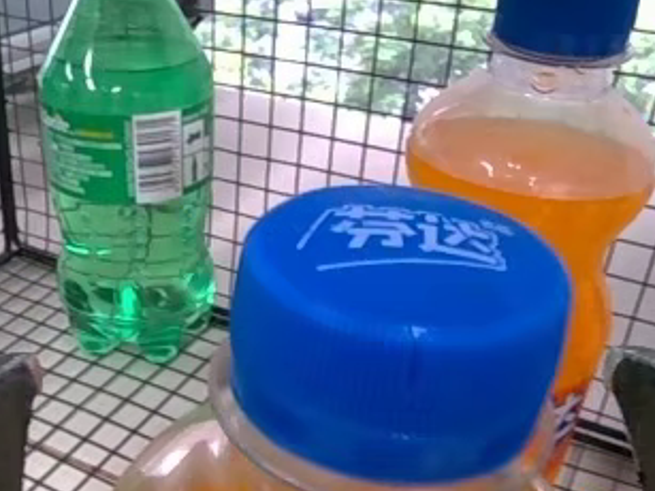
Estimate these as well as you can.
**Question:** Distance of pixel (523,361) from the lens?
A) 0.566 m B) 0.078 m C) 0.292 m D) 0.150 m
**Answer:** B

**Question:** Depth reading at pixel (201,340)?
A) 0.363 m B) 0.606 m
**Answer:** A

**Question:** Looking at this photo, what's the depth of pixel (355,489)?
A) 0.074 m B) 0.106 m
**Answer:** A

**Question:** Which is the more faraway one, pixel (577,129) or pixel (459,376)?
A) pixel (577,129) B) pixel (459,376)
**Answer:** A

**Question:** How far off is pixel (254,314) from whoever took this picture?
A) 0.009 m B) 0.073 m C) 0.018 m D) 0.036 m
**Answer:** B

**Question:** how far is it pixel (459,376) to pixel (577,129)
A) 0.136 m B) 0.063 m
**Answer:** A

